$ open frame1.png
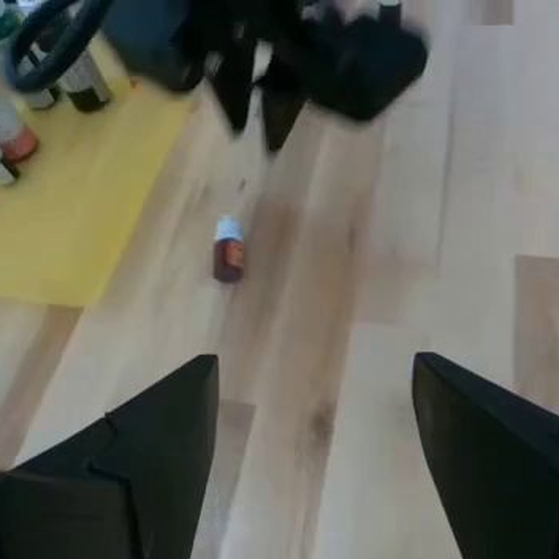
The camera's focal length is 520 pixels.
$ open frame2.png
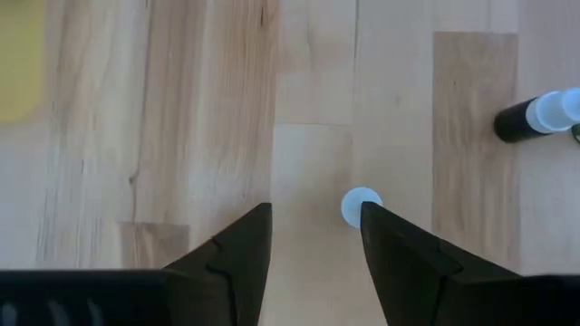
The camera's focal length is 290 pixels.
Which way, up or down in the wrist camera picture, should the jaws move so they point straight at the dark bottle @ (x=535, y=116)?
Up.
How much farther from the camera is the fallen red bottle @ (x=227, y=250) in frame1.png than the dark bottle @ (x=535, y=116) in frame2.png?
19.5 cm.
